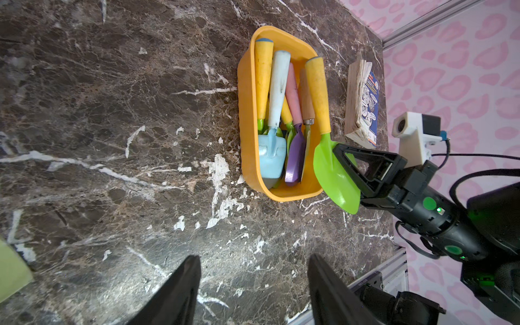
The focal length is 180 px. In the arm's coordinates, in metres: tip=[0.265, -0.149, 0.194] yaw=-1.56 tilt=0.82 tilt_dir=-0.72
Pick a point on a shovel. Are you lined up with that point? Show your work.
Shovel: pixel (319, 101)
Going straight down, the gripper lands at: (173, 215)
Error right in the image: about 0.216 m
Error up in the image: about 0.174 m
Image right, in the arm's axes = (cos(yaw), sin(yaw)) = (cos(-1.56), sin(-1.56)) = (0.011, -1.000)
Image up, in the arm's axes = (-sin(yaw), cos(yaw)) = (1.000, 0.011)
Move = error right * image right + error up * image up = 0.216 * (0.011, -1.000) + 0.174 * (1.000, 0.011) = (0.176, -0.214) m
New position = tip + move = (0.265, -0.149) + (0.176, -0.214) = (0.441, -0.363) m
Distance to move = sqrt(0.176^2 + (-0.214)^2) = 0.277 m
Lined up (within 0.02 m)? 0.277 >= 0.02, so no
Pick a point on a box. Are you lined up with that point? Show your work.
Box: pixel (244, 112)
Going straight down, the gripper lands at: (173, 215)
Error right in the image: about 0.086 m
Error up in the image: about 0.139 m
Image right, in the arm's axes = (cos(yaw), sin(yaw)) = (cos(-1.56), sin(-1.56)) = (0.011, -1.000)
Image up, in the arm's axes = (-sin(yaw), cos(yaw)) = (1.000, 0.011)
Move = error right * image right + error up * image up = 0.086 * (0.011, -1.000) + 0.139 * (1.000, 0.011) = (0.140, -0.084) m
New position = tip + move = (0.265, -0.149) + (0.140, -0.084) = (0.405, -0.233) m
Distance to move = sqrt(0.140^2 + (-0.084)^2) = 0.163 m
Lined up (within 0.02 m)? 0.163 >= 0.02, so no
